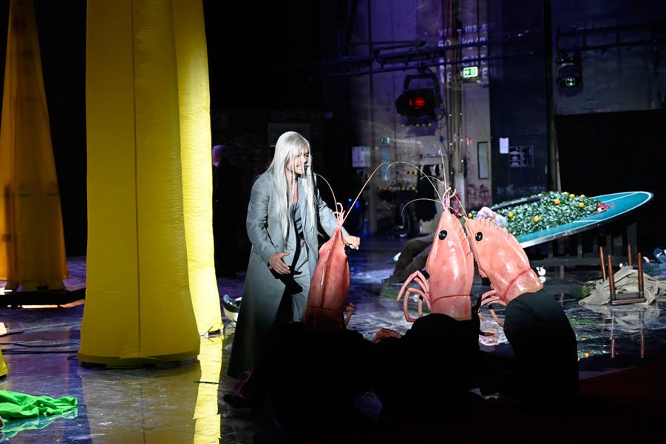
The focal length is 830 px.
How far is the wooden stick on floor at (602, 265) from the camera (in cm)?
875.0
